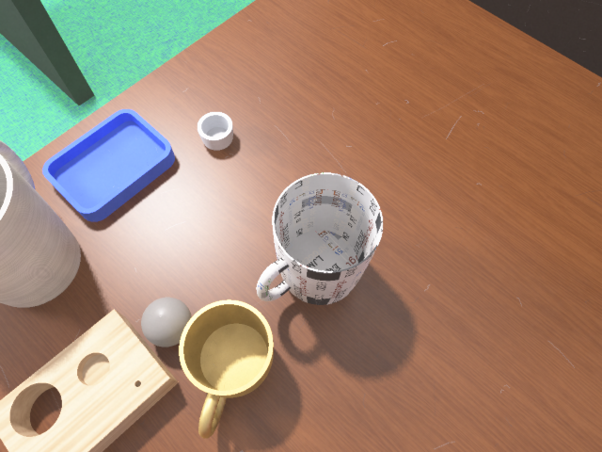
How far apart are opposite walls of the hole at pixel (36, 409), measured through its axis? roughly 40mm
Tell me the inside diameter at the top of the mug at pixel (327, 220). roughly 83mm
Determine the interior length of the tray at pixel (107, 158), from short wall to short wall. roughly 104mm
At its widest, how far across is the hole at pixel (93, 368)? roughly 26mm
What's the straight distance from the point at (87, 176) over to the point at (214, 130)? roughly 143mm
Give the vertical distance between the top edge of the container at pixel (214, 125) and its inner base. roughly 19mm
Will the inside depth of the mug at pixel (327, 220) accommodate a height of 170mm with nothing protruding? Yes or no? no
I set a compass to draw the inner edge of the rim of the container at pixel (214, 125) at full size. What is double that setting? roughly 30mm
